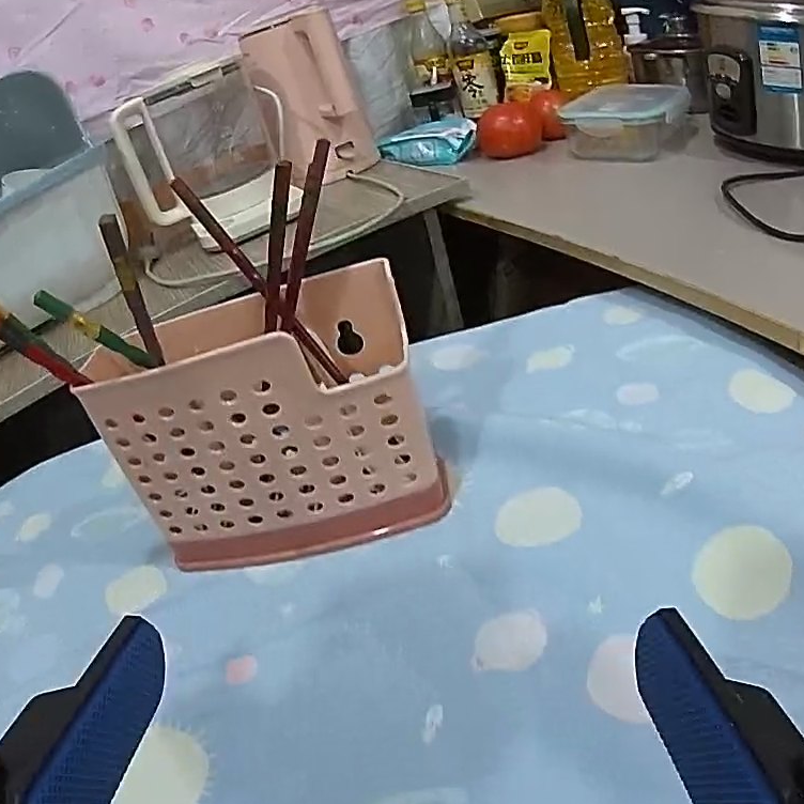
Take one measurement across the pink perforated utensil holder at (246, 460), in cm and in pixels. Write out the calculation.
Real size ≈ 15.8 cm
Edges: (224, 304), (295, 557)
Size in pixels = √((295 − 224)² + (557 − 304)²) = 263 px
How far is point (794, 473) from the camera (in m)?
0.338
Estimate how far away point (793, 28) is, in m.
0.506
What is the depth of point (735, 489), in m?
0.332
